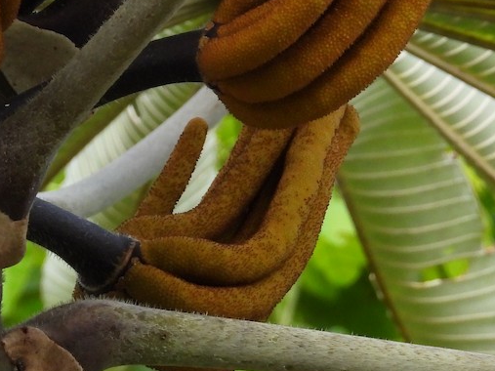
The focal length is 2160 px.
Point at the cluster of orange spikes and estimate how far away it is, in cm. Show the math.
Location: (235, 221)
Edge pixels: (135, 300), (357, 117)
Apparent size = sqrt((357 - 135)^2 + (300 - 117)^2) = 288 px
Real size ≈ 12.2 cm
Distance from the camera = focal length * real size / apparent size = 2160 * 12.2 / 288 = 91.5 cm
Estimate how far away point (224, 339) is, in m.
0.812
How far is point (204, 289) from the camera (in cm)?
88.2
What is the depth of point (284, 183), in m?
0.914
